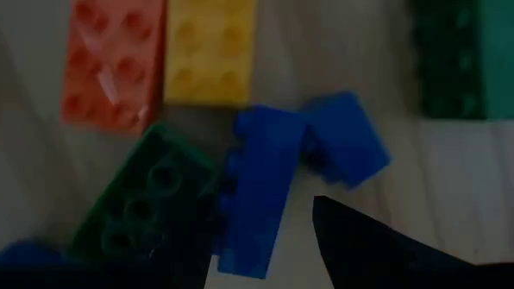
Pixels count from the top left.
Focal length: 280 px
Q1. Hooking the orange brick at (113,65) and towing it leftward across the picture would take it which way, toward the centre or away from the centre? Answer in JSON.
A1. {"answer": "away from the centre"}

Q2. To pan the camera from the orange brick at (113,65) toward the blue brick at (260,194), which way should it turn, left or right? Answer in JSON.
A2. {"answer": "right"}

Q3. In a coordinate system for this image where y increases upward, would the blue brick at (260,194) get a higher y value than the orange brick at (113,65)? Answer in JSON.
A3. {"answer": "no"}

Q4. If someone said the camera shows the green brick at (147,202) on the gripper's right, would you disagree or agree? Answer in JSON.
A4. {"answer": "disagree"}

Q5. To decrease the gap between the blue brick at (260,194) and the green brick at (147,202) by moving only the blue brick at (260,194), do I sweep it left or right in the image? Answer in JSON.
A5. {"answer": "left"}

Q6. Using screen coordinates where y increases downward, is the dy needed to move a cursor from the yellow brick at (208,47) to the blue brick at (260,194) negative or positive? Answer in JSON.
A6. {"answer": "positive"}

